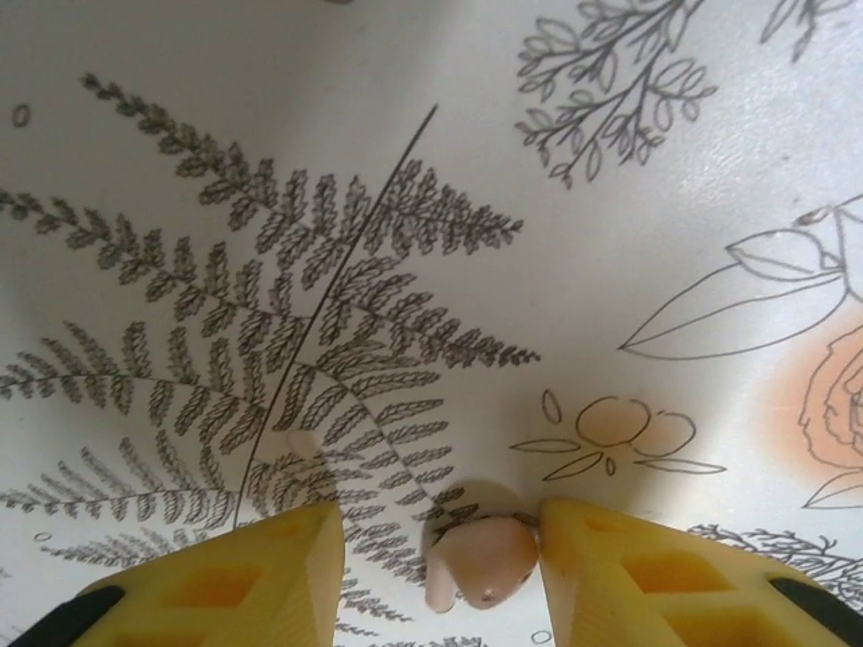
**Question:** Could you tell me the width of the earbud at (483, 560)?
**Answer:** approx. 14 millimetres

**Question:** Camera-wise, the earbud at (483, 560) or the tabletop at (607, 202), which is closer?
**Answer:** the tabletop

